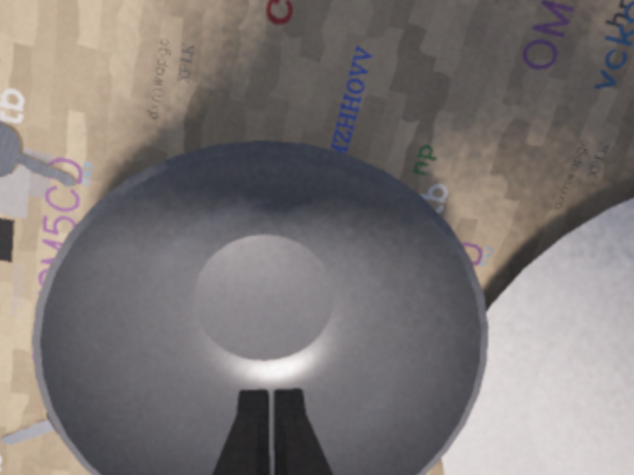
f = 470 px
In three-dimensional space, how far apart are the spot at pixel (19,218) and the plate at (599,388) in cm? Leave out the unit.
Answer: 31.8
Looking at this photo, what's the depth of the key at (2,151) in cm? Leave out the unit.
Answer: 20.0
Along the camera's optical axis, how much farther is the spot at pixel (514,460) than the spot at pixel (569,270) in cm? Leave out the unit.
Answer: 4.3
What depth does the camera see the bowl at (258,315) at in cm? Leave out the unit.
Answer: 23.9
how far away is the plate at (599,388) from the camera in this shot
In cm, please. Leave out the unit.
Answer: 27.6
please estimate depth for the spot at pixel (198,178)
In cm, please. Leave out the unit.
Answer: 18.8
